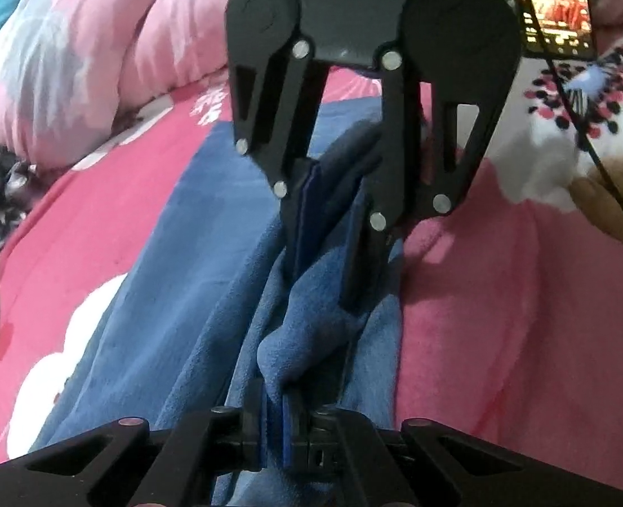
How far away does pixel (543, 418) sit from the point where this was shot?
15.2 cm

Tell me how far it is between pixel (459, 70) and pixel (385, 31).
3.1 cm

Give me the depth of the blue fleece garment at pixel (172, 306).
24.4 cm

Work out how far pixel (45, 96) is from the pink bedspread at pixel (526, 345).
56.1 cm

